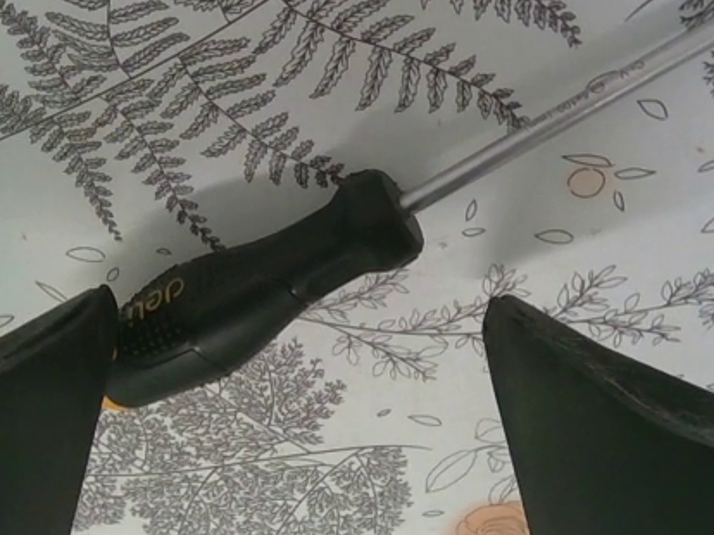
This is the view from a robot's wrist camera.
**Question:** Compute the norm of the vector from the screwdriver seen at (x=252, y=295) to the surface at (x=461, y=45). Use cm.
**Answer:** 6.6 cm

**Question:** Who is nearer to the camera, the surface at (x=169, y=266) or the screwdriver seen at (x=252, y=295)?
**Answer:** The screwdriver seen at (x=252, y=295)

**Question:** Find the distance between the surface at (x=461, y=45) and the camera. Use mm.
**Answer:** 132 mm

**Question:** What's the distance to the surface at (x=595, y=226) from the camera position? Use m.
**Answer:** 0.152 m

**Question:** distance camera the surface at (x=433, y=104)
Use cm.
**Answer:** 13.8 cm

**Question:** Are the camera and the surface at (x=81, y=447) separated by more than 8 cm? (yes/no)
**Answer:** Yes

